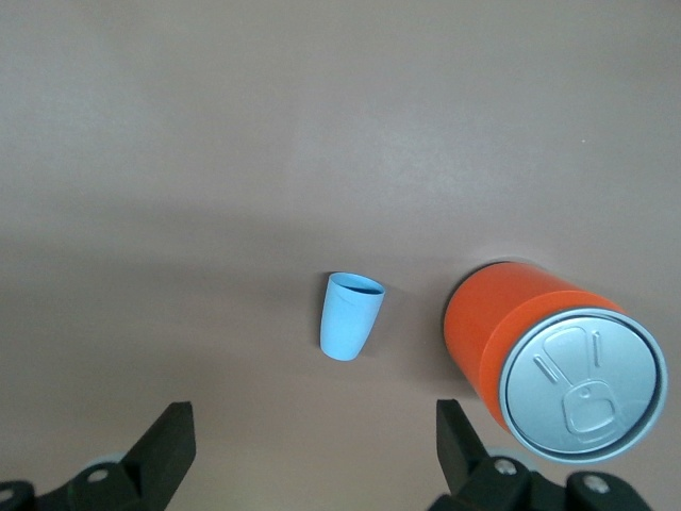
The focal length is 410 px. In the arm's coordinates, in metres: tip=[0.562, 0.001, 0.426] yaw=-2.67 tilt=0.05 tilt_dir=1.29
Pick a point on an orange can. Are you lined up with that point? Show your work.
Orange can: at (566, 372)
Spot straight below the gripper: (342, 253)
Gap right in the picture ≈ 0.223 m
Gap up in the picture ≈ -0.090 m
Picture right, in the arm's axes = (cos(yaw), sin(yaw)) = (cos(-2.67), sin(-2.67)) = (-0.891, -0.454)
Picture up, in the arm's axes = (-sin(yaw), cos(yaw)) = (0.454, -0.891)
Move = gap right × picture right + gap up × picture up = 0.223 × (-0.891, -0.454) + (-0.090) × (0.454, -0.891) = (-0.240, -0.021) m
New position = tip + move = (0.562, 0.001) + (-0.240, -0.021) = (0.322, -0.020) m
Length of the move = √((-0.240)² + (-0.021)²) = 0.241 m
Lined up (within 0.02 m)? 0.241 ≥ 0.02, so no
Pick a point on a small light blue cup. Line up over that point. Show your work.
Small light blue cup: at (353, 300)
Spot straight below the gripper: (342, 253)
Gap right in the picture ≈ 0.016 m
Gap up in the picture ≈ -0.052 m
Picture right, in the arm's axes = (cos(yaw), sin(yaw)) = (cos(-2.67), sin(-2.67)) = (-0.891, -0.454)
Picture up, in the arm's axes = (-sin(yaw), cos(yaw)) = (0.454, -0.891)
Move = gap right × picture right + gap up × picture up = 0.016 × (-0.891, -0.454) + (-0.052) × (0.454, -0.891) = (-0.038, 0.039) m
New position = tip + move = (0.562, 0.001) + (-0.038, 0.039) = (0.524, 0.040) m
Length of the move = √((-0.038)² + 0.039²) = 0.054 m
Lined up to begin with (within 0.02 m)? 0.054 ≥ 0.02, so no
